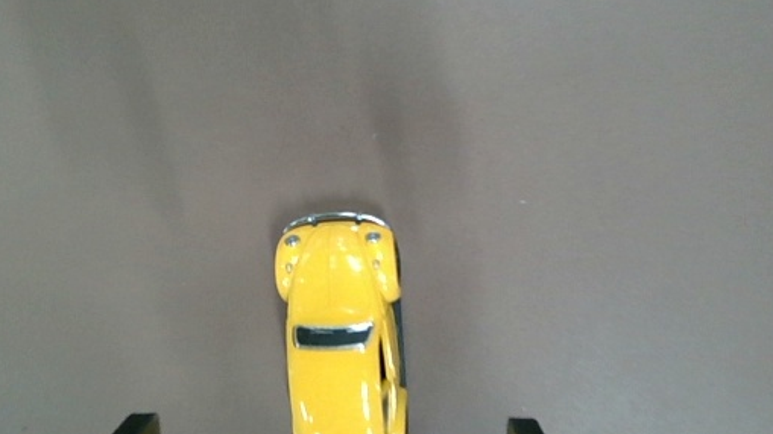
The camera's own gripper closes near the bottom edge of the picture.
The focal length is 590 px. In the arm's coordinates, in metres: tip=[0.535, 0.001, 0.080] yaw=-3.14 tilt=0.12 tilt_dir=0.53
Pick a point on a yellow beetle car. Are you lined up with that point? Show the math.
Yellow beetle car: pixel (337, 266)
Spot straight below the gripper: (358, 364)
Error right in the picture: about -0.009 m
Error up in the picture: about 0.033 m
Picture right, in the arm's axes = (cos(yaw), sin(yaw)) = (cos(-3.14), sin(-3.14)) = (-1.000, -0.002)
Picture up, in the arm's axes = (-sin(yaw), cos(yaw)) = (0.002, -1.000)
Move = error right * picture right + error up * picture up = -0.009 * (-1.000, -0.002) + 0.033 * (0.002, -1.000) = (0.009, -0.033) m
Target = tip + move = (0.535, 0.001) + (0.009, -0.033) = (0.544, -0.032) m
Length of the move = sqrt(0.009^2 + (-0.033)^2) = 0.034 m
Lined up (within 0.02 m)? 0.034 >= 0.02, so no
